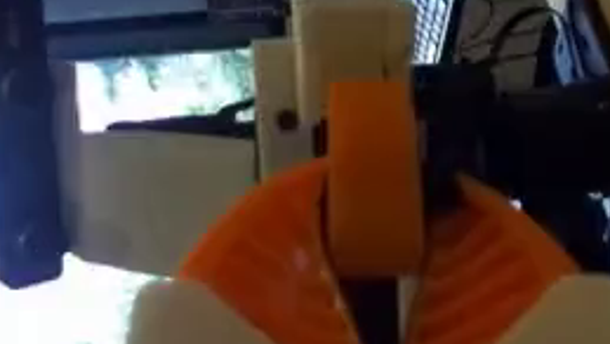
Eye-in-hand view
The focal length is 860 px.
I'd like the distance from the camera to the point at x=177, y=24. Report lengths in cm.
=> 312.6 cm or so.
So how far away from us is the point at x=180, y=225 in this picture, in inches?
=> Approximately 13.9 in.
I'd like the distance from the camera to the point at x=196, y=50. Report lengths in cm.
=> I'd estimate 316.3 cm.
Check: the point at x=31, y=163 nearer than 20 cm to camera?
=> no
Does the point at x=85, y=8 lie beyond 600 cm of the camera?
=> no
